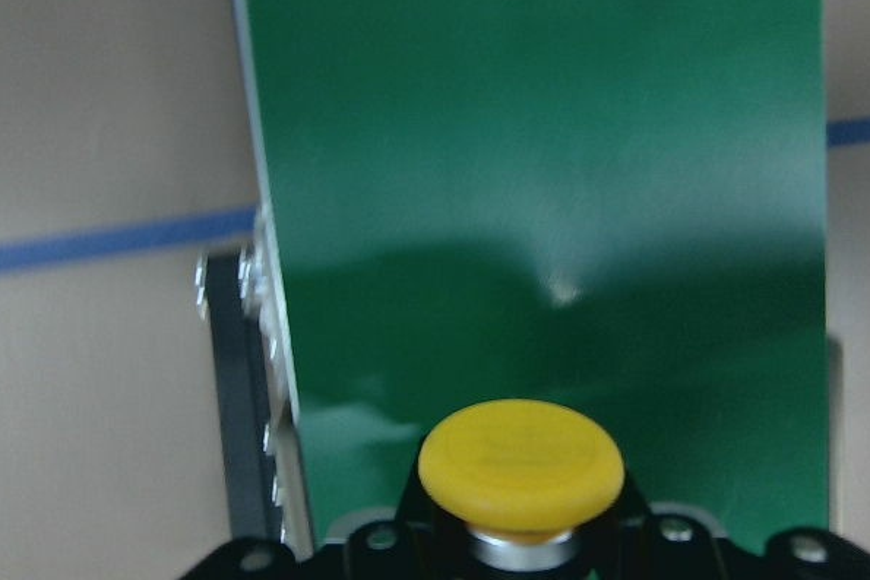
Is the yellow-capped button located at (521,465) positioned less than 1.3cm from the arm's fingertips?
No.
